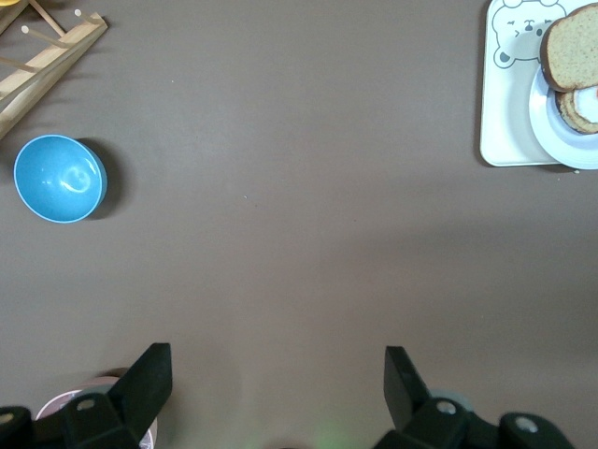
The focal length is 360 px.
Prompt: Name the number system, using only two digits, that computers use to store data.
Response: Binary

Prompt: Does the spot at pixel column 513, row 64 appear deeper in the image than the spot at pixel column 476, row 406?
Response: No

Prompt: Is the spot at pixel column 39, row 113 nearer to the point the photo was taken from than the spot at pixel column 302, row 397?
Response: Yes

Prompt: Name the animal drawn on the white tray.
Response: A bear

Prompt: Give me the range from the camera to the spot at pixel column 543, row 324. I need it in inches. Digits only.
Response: 25.9

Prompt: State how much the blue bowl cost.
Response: Can't tell from the photo

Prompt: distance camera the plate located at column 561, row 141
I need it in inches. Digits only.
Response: 23.6

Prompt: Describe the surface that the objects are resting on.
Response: A smooth, plain grey-brown surface

